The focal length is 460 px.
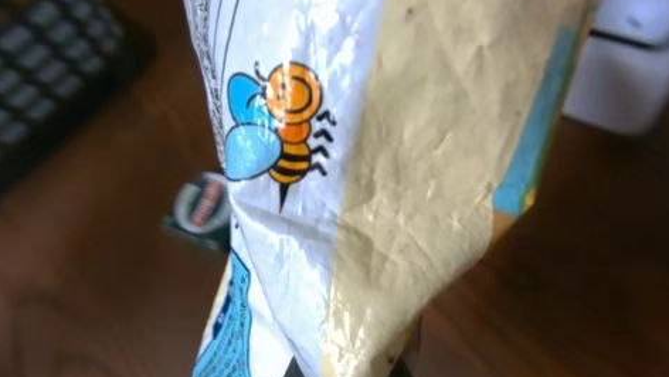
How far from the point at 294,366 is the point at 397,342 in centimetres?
1.8

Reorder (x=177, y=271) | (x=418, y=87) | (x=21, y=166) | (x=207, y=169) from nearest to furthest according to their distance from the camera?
(x=418, y=87) → (x=177, y=271) → (x=207, y=169) → (x=21, y=166)

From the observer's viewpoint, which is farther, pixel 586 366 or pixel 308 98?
pixel 586 366

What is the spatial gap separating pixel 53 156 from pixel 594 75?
53.3 cm

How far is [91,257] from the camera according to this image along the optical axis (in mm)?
426

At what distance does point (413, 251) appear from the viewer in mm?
73

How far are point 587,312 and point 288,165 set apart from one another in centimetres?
29.2

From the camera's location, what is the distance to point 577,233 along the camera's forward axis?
32.3 cm

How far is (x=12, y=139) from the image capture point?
466 millimetres

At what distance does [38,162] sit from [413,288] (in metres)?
0.558

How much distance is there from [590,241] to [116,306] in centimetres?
38.0

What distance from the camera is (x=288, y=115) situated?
0.247 ft

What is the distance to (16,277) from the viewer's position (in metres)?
0.439

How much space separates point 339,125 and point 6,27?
1.510ft

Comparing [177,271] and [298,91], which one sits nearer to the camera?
[298,91]

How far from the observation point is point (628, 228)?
31.5cm

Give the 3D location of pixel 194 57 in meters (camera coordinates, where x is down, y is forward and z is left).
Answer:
(-0.149, 0.530, 0.159)

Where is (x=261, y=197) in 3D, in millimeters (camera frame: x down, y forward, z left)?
(2, 80, 13)

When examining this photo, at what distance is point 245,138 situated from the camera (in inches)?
3.15

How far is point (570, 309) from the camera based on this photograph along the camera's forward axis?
0.982 ft

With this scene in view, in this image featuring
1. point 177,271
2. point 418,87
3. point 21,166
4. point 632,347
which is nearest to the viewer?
point 418,87

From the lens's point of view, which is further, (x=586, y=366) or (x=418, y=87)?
(x=586, y=366)

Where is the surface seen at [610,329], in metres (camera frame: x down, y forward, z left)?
(0.090, 0.288, -0.176)
